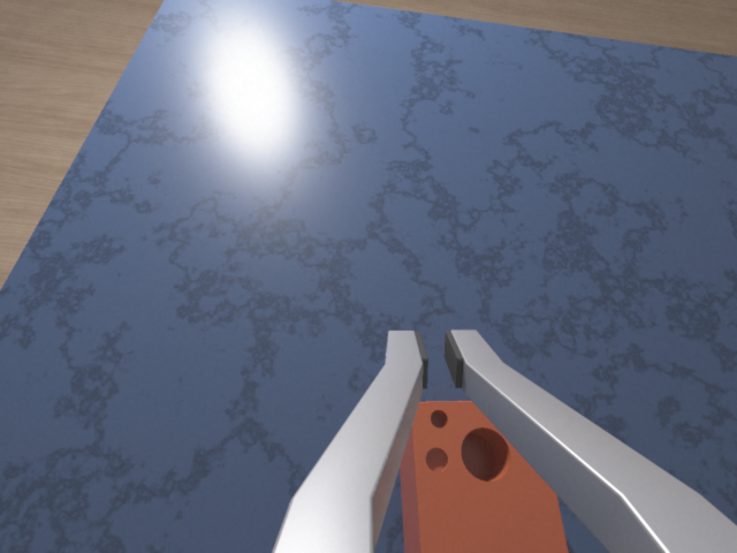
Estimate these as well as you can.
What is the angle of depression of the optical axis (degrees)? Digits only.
63
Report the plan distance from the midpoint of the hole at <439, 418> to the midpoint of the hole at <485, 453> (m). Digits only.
0.04
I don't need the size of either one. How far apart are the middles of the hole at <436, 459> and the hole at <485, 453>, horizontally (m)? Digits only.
0.03
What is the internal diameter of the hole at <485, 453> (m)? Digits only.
0.03
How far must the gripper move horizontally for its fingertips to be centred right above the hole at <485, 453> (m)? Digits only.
0.07
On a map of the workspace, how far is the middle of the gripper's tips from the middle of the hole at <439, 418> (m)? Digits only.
0.04
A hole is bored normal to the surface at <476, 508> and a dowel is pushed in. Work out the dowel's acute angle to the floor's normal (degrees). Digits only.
0
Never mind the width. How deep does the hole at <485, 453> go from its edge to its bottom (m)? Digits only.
0.03
